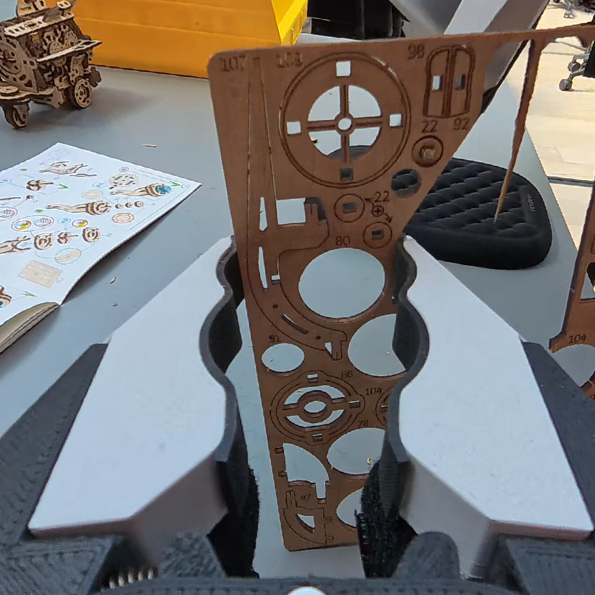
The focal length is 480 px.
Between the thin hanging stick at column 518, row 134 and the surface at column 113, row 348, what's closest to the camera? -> The surface at column 113, row 348
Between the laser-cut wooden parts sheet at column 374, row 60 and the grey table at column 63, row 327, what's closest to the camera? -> The laser-cut wooden parts sheet
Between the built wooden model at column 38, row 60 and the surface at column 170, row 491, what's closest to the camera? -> The surface at column 170, row 491
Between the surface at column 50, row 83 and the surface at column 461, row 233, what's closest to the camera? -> The surface at column 461, row 233
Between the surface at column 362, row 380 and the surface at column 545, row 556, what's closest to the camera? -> The surface at column 545, row 556
